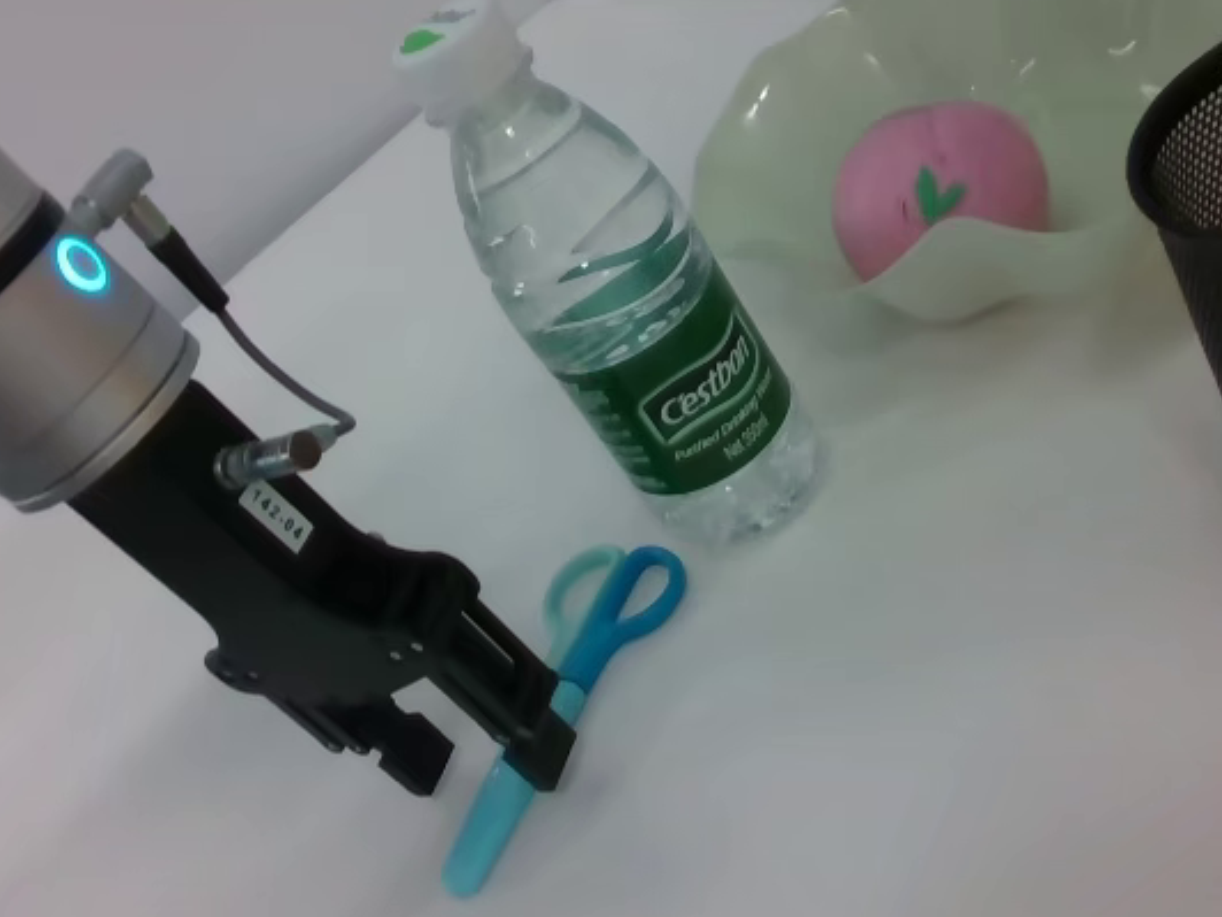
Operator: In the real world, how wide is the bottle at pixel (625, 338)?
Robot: 55mm
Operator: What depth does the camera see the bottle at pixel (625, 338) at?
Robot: 371mm
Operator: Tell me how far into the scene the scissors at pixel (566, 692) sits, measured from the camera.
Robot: 413mm
